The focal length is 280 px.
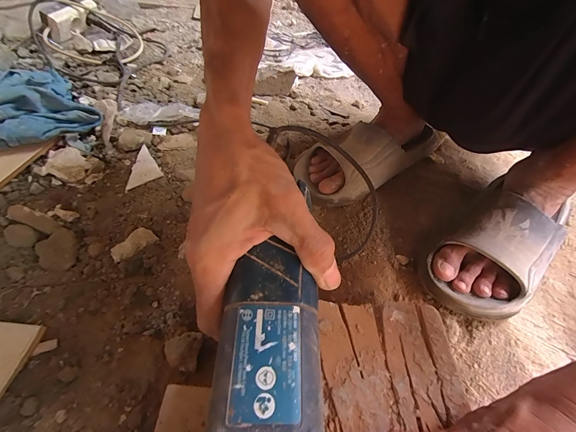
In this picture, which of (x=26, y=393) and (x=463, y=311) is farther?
(x=463, y=311)

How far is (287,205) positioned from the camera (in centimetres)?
17.2

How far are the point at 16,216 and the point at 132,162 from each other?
16.1 cm

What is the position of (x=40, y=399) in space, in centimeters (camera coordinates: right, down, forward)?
(-22.9, 17.0, 25.6)

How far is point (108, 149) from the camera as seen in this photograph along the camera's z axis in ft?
1.546

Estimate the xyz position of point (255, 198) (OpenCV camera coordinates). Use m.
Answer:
(-0.021, -0.011, 0.177)

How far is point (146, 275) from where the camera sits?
34.6 centimetres

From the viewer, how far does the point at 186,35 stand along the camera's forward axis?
2.784 ft

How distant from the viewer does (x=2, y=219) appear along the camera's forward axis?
1.200 ft

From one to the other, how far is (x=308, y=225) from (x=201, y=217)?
0.067 m

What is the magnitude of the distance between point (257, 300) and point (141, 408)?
0.202 m

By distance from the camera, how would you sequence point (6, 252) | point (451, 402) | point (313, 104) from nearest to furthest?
1. point (451, 402)
2. point (6, 252)
3. point (313, 104)

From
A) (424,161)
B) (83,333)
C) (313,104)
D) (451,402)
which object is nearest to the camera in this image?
(451,402)

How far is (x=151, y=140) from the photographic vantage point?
0.497 meters

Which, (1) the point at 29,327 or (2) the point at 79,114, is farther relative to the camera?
(2) the point at 79,114

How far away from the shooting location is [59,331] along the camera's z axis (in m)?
0.293

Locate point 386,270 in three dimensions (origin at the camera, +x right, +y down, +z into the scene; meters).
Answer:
(0.132, 0.073, 0.371)

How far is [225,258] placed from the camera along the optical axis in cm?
17.1

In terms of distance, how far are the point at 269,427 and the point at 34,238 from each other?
403mm

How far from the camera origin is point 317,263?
0.173 meters

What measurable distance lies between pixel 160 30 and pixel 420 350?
3.456ft

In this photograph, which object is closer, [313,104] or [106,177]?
[106,177]

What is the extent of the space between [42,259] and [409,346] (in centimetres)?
42.3
